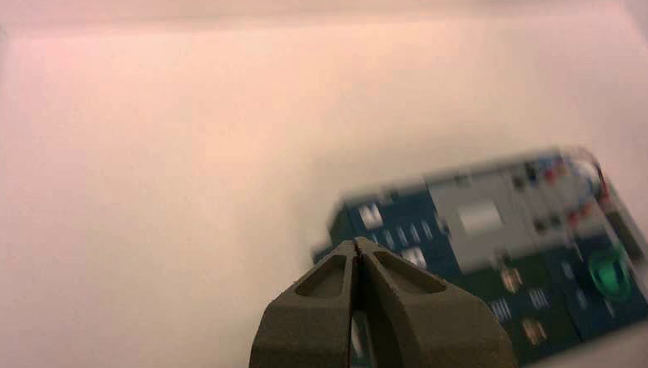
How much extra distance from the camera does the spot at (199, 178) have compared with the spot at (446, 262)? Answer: 9 cm.
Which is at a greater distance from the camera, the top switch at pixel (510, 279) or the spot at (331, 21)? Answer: The spot at (331, 21).
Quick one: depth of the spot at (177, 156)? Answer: 48 cm.
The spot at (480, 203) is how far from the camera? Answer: 41 cm.
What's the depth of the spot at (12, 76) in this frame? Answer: 50 cm.
